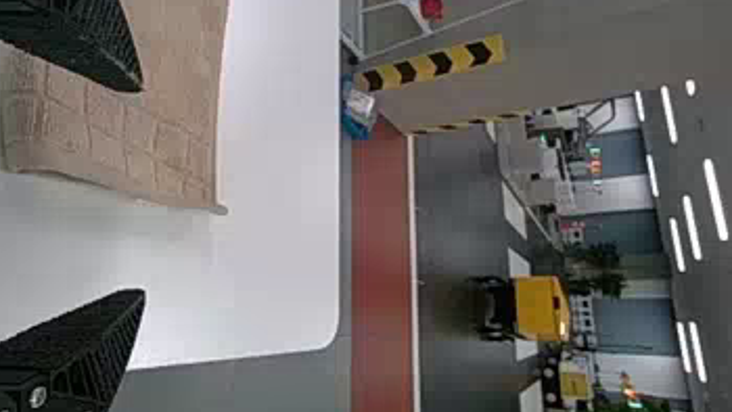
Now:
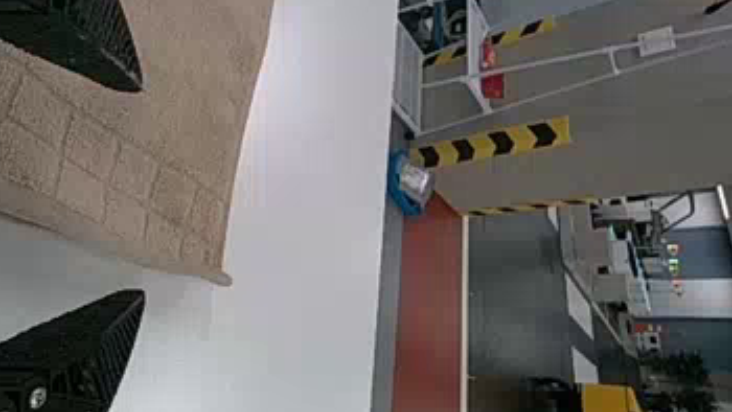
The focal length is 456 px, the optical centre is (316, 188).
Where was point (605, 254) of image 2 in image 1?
[537, 161]
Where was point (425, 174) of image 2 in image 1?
[370, 98]
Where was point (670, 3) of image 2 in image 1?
out of view
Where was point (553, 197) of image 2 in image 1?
[490, 113]
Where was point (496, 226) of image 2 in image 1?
[439, 143]
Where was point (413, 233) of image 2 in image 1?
[361, 155]
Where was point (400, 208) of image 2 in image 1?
[349, 132]
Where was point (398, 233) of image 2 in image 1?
[348, 156]
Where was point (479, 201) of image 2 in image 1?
[422, 121]
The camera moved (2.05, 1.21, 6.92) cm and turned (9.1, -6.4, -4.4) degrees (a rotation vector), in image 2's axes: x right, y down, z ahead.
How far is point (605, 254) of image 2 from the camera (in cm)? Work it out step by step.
Match in image 1: (537, 161)
Lens distortion: small
Without the rotation = (537, 161) rotated by (-9.1, 6.4, 4.4) degrees = (604, 255)
Shift in x = 604 - 605 = -1 px, too small to triangulate
Depth ~ 608.1 cm
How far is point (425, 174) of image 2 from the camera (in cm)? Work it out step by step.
Match in image 1: (370, 98)
Lens distortion: small
Without the rotation = (370, 98) rotated by (-9.1, 6.4, 4.4) degrees = (425, 177)
Shift in y = 177 - 174 = 3 px, too small to triangulate
Depth ~ 227.4 cm
